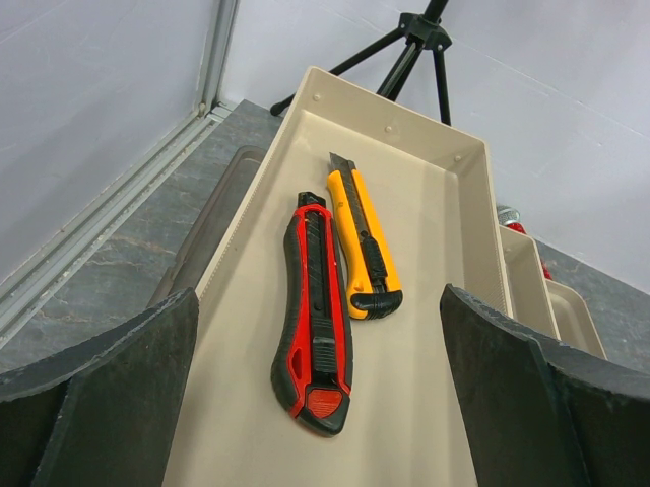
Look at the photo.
> Which has the larger depth value, pixel (143, 38) or the red utility knife @ (315, 315)?
That would be pixel (143, 38).
> Compute the depth of the orange utility knife @ (361, 244) in camera coordinates. (in metres)
That's 0.279 meters.
> depth of pixel (341, 277)
(in metres)
Looks like 0.258 meters.
> How far away from the viewer does pixel (489, 419) sit, in metres?
0.108 meters or so.
> Quick check: how far is the red utility knife @ (315, 315) from the orange utility knife @ (361, 244), in metres?
I'd say 0.067 meters.
